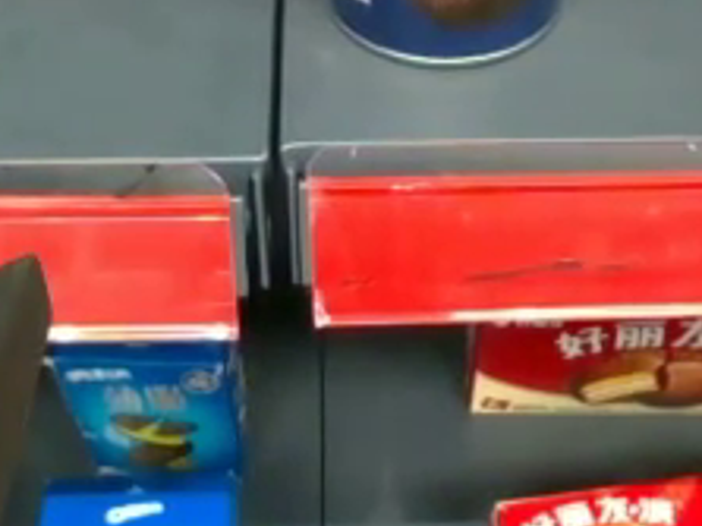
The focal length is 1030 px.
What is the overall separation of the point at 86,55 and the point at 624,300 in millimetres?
161

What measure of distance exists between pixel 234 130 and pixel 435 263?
6.3cm

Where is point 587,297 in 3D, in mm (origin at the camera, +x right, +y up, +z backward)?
(62, -10, -272)

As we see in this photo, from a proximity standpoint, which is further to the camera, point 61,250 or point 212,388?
point 212,388

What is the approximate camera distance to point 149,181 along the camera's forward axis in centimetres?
26.7

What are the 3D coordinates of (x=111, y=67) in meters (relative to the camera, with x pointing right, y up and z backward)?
(-0.065, 0.053, -0.286)

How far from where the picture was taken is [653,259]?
0.886ft

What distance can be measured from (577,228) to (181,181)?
10.3 centimetres

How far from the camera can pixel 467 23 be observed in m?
0.27

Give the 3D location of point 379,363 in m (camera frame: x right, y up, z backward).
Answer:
(0.018, -0.065, -0.658)

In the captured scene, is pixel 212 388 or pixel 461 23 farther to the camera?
pixel 212 388

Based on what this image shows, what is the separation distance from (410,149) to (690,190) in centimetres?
7.4

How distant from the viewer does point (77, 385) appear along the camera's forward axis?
0.47m

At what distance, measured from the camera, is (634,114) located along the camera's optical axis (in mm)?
272

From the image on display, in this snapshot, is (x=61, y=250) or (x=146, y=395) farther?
(x=146, y=395)

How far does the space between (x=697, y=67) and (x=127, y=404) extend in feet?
1.03

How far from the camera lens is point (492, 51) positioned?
0.928 ft

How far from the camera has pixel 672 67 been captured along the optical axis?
0.930 feet

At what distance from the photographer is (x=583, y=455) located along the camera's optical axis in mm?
614

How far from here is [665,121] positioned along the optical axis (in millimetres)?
271
